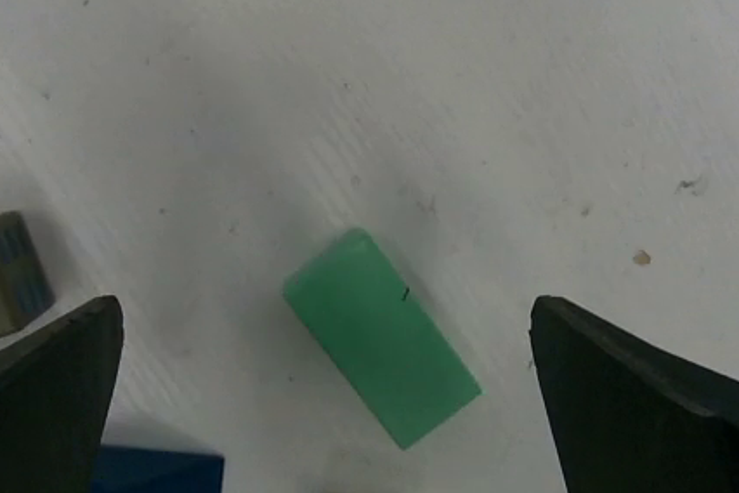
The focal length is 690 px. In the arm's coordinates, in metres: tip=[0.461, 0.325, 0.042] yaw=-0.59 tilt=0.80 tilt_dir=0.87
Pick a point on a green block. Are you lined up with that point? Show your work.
Green block: at (347, 295)
Spot straight below the gripper: (315, 265)
Gap right in the image ≈ 0.009 m
Gap up in the image ≈ -0.008 m
Image right, in the arm's axes = (cos(yaw), sin(yaw)) = (cos(-0.59), sin(-0.59)) = (0.831, -0.556)
Image up, in the arm's axes = (-sin(yaw), cos(yaw)) = (0.556, 0.831)
Move = gap right × image right + gap up × image up = 0.009 × (0.831, -0.556) + (-0.008) × (0.556, 0.831) = (0.003, -0.012) m
New position = tip + move = (0.461, 0.325) + (0.003, -0.012) = (0.464, 0.313) m
Length of the move = √(0.003² + (-0.012)²) = 0.012 m
Lined up (within 0.02 m)? 0.012 < 0.02, so yes
